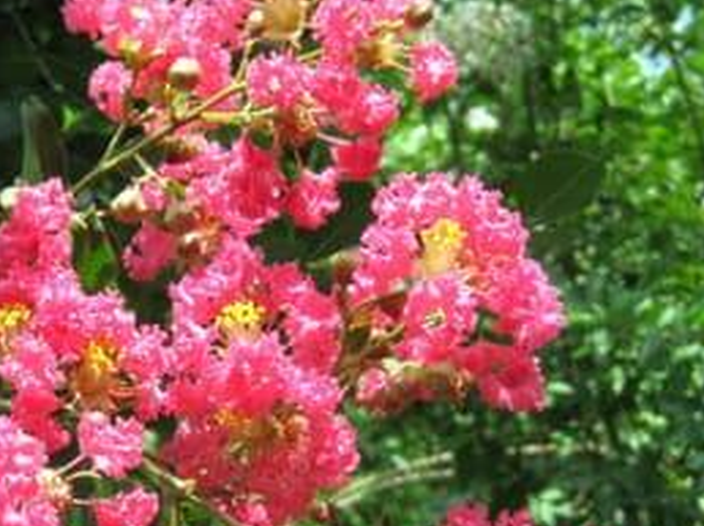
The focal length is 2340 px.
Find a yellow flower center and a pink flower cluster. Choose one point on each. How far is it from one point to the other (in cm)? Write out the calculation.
Yellow flower center: pixel (260, 431), depth ≈ 38.3 cm
Pink flower cluster: pixel (233, 309), depth ≈ 39.0 cm
Gap across the image ≈ 2.1 cm
Depth gap = 39.0 − 38.3 = 0.7 cm
Straight-line distance = √(gap across the image² + depth gap²) = √(2.1² + 0.7²) = 2.2 cm
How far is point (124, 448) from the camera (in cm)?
37.8
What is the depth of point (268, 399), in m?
0.380
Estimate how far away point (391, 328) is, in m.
0.404
